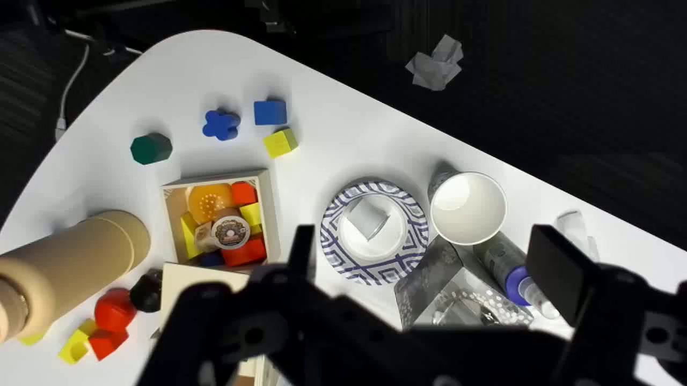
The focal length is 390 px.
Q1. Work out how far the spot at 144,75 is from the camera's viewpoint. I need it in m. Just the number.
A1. 0.546

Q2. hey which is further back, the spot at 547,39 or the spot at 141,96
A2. spot at 547,39

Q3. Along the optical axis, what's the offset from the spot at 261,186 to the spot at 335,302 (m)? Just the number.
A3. -0.432

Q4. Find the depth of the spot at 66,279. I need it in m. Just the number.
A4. 0.442

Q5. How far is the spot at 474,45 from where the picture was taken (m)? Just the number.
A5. 1.265

